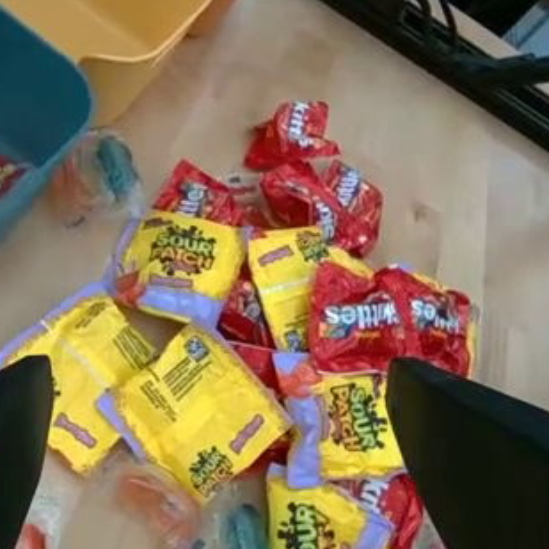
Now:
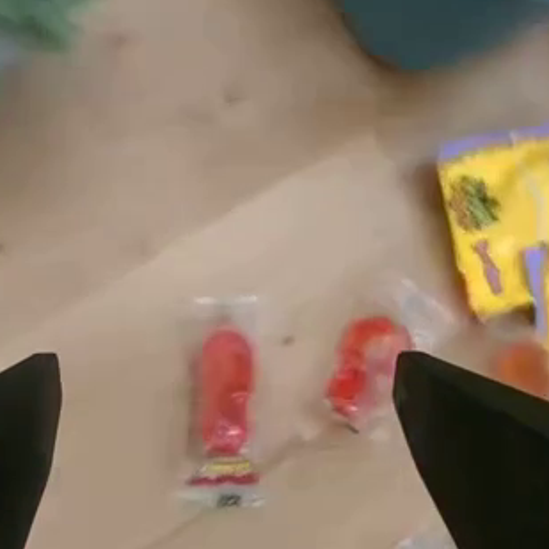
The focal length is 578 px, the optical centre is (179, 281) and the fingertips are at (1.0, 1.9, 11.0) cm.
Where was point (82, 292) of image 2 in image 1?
out of view
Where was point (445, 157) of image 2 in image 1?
out of view
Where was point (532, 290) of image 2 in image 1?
[116, 428]
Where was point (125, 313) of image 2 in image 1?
out of view
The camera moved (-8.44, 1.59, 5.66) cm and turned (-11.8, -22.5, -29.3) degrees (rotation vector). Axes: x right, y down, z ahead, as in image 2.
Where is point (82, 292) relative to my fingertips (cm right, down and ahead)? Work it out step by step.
In image 1: out of view, so can't triangulate
Depth by eye: about 21.3 cm
Right of the camera = (x - centre x) * depth / focal length = (82 - 179) * 21.3 / 578 = -3.6 cm
Down from the camera = (y - centre y) * depth / focal length = (292 - 281) * 21.3 / 578 = 0.4 cm
From the fingertips = (right, down, depth) - fingertips = (-3.6, 0.4, 21.3) - (1.0, 1.9, 11.0) = (-4.6, -1.5, 10.3) cm
Between the fingers? no
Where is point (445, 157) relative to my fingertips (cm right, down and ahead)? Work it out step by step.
In image 1: out of view, so can't triangulate
Depth by eye: about 23.7 cm
Right of the camera = (x - centre x) * depth / focal length = (445 - 179) * 23.7 / 578 = 10.9 cm
Down from the camera = (y - centre y) * depth / focal length = (157 - 281) * 23.7 / 578 = -5.1 cm
From the fingertips = (right, down, depth) - fingertips = (10.9, -5.1, 23.7) - (1.0, 1.9, 11.0) = (9.9, -7.0, 12.7) cm
Between the fingers? no
